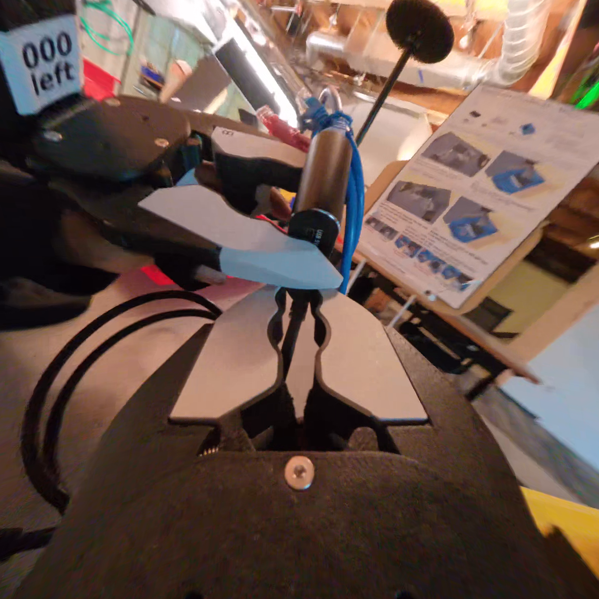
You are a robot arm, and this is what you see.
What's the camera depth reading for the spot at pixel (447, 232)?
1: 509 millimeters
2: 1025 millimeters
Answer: 1
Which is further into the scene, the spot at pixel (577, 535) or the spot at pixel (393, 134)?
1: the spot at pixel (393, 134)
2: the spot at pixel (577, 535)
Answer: 1
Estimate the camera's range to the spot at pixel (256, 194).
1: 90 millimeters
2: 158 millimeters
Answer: 2
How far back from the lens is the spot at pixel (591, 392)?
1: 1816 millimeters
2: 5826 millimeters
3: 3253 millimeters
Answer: 3
